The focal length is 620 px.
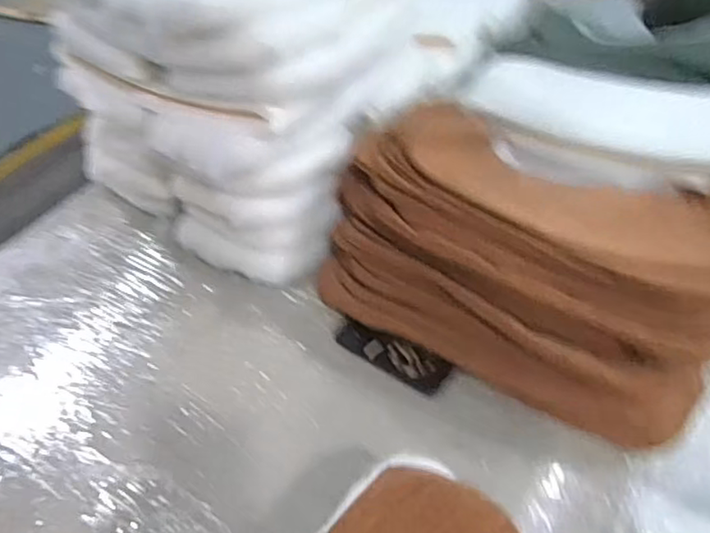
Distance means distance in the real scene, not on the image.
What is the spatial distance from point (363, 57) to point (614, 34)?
2.932 feet

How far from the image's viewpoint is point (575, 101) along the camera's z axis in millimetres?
1150

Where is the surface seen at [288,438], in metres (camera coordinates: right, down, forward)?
(-0.091, 0.222, 0.820)

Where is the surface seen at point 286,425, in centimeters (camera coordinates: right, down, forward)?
(-9.5, 20.9, 83.1)

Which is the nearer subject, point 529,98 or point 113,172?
point 113,172

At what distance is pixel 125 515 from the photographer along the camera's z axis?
0.718 meters

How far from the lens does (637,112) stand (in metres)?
1.111

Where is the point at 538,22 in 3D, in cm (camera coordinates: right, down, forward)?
(37.0, -51.1, 134.8)

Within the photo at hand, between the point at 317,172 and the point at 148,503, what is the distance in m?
0.495

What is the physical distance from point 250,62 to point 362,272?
0.341 m

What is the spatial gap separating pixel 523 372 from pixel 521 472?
124 mm

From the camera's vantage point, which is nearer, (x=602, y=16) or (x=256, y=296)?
(x=256, y=296)

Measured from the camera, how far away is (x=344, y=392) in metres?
0.871

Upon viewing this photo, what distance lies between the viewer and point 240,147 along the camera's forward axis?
81.7 centimetres

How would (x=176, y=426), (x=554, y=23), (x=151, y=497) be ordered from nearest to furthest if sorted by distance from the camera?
(x=151, y=497) → (x=176, y=426) → (x=554, y=23)

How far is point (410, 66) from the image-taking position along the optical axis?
3.469ft

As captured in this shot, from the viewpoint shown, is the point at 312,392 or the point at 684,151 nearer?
the point at 312,392

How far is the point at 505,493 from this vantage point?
77.6cm

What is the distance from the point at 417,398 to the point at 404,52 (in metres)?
0.542

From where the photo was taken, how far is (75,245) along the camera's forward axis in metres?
1.051

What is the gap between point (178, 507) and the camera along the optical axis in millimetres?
731

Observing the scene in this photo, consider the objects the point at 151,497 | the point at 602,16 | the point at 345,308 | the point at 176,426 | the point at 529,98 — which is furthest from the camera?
the point at 602,16

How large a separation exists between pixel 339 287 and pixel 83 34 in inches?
21.62
